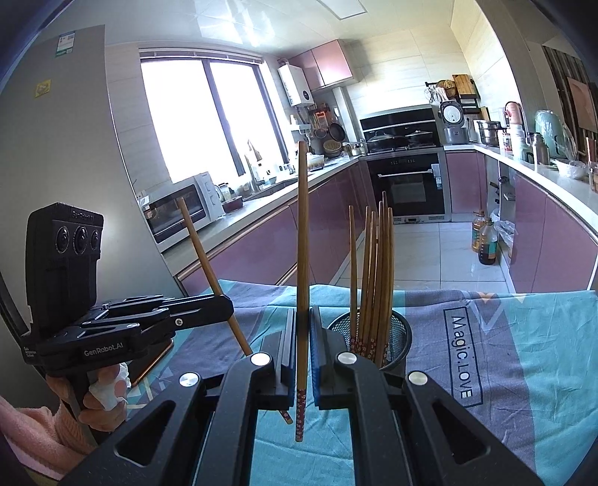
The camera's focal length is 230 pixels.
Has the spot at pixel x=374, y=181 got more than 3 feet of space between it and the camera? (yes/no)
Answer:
Yes
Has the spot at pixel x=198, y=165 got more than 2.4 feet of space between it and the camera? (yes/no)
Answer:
Yes
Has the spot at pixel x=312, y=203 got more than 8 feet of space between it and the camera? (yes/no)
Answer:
No
